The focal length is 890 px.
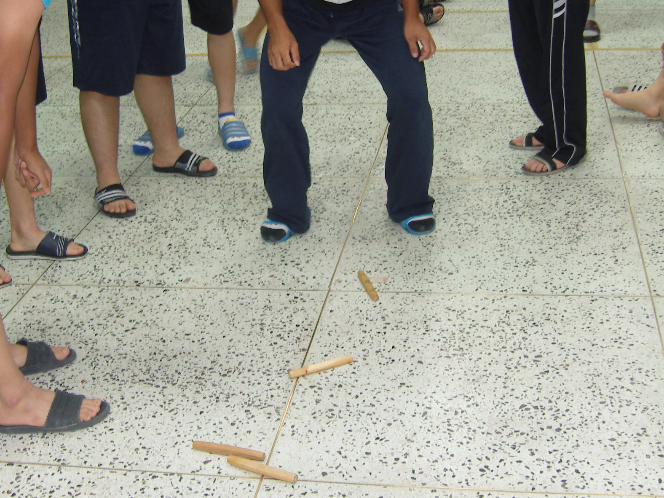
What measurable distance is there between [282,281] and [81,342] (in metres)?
0.64

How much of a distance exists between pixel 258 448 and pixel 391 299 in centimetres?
74

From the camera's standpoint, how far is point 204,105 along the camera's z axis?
169 inches

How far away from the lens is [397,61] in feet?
9.27

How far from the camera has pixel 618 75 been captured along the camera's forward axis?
433 centimetres

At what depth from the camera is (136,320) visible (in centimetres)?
260

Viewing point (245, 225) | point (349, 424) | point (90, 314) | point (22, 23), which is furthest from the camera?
point (245, 225)

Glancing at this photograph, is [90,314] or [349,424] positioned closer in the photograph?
[349,424]

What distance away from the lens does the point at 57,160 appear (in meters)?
3.75

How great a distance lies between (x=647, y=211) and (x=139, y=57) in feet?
6.13

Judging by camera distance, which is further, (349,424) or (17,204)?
(17,204)

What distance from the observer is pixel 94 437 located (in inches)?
83.8

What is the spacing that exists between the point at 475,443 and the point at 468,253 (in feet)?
3.06

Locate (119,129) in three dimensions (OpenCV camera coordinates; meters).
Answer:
(-0.98, -0.55, 4.05)

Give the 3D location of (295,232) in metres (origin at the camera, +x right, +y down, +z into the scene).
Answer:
(-0.13, -0.06, 3.05)

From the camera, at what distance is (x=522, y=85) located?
400cm

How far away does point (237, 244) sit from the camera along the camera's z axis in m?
3.02

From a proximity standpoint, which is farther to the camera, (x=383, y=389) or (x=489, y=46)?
(x=489, y=46)

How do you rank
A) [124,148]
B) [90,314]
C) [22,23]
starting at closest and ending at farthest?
[22,23], [90,314], [124,148]

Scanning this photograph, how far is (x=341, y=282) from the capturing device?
2756 millimetres

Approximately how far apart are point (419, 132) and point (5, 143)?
5.02 feet

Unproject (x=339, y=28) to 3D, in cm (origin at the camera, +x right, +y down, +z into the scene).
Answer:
(2, -71, 283)

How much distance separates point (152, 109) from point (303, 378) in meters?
1.53
